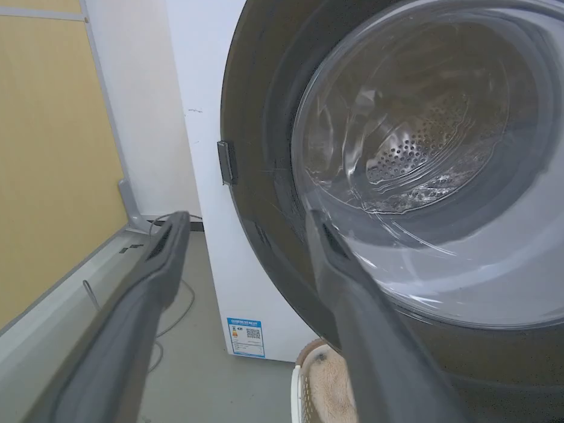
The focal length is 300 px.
Along the viewing direction, how far away is the spot at x=78, y=196?

33.3 inches

The spot at x=519, y=160 is how far from the camera?

15.6 inches

What's the range from the camera to the spot at x=522, y=58?

13.2 inches

How long would a straight line from the spot at x=522, y=58 to the spot at x=102, y=94 be?

41.2 inches

Would the spot at x=55, y=153 be farther from the viewpoint than the spot at x=125, y=116? Write 1 for yes and 0 for no.

0

depth from camera for the spot at x=102, y=94

35.4 inches

